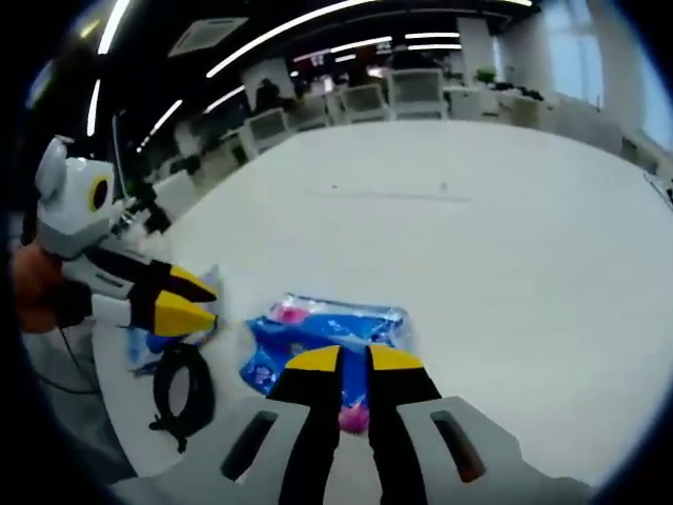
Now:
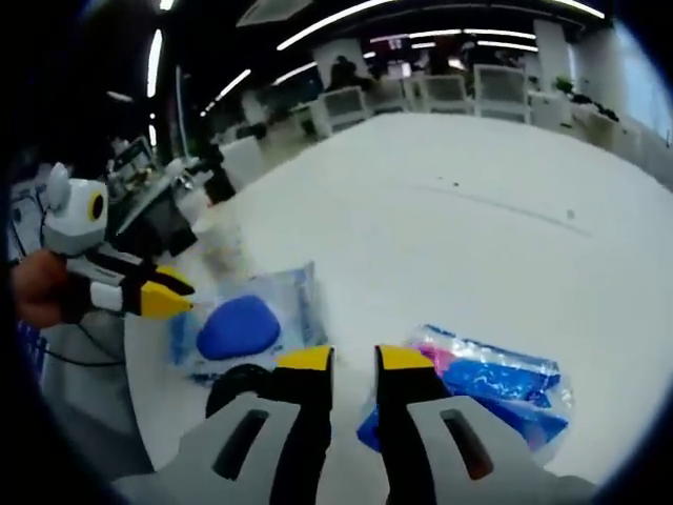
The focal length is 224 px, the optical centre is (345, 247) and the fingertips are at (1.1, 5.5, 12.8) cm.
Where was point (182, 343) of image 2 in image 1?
[135, 345]
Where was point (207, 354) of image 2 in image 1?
[153, 348]
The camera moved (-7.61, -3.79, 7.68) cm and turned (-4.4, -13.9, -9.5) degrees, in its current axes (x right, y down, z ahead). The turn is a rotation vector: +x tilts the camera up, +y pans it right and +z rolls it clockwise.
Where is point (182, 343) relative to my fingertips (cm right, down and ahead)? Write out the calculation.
In image 1: (135, 345)
Lens distortion: noticeable, but triangulation still works here
Without the rotation = (135, 345) rotated by (4.4, 13.9, 9.5) degrees = (214, 286)
Disparity in y = 286 - 343 = -57 px
Pixels from centre = 286 - 247 = 39 px
Depth = (focal length * move down - pixels from centre * move ahead) / disparity = (224 * (-3.79) - 39 * 7.68) / (-57) = (-848.96 - 299.52) / (-57) = -1148.48 / (-57) = 20.1 cm
Right of the camera ≈ -20.1 cm
Down from the camera ≈ 11.8 cm
Offset = (right, down, depth) - fingertips = (-20.1, 11.8, 20.1) - (1.1, 5.5, 12.8) = (-21.2, 6.3, 7.3) cm
Between the fingers? no
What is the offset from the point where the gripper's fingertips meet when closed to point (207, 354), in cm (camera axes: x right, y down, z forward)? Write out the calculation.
In image 1: (153, 348)
Lens distortion: noticeable, but triangulation still works here
Without the rotation = (153, 348) rotated by (4.4, 13.9, 9.5) degrees = (226, 291)
Disparity in y = 291 - 354 = -63 px
Pixels from centre = 291 - 247 = 44 px
Depth = (focal length * move down - pixels from centre * move ahead) / disparity = (224 * (-3.79) - 44 * 7.68) / (-63) = (-848.96 - 337.92) / (-63) = -1186.88 / (-63) = 18.8 cm
Right of the camera ≈ -15.0 cm
Down from the camera ≈ 11.5 cm
Offset = (right, down, depth) - fingertips = (-15.0, 11.5, 18.8) - (1.1, 5.5, 12.8) = (-16.1, 6.0, 6.0) cm
Between the fingers? no
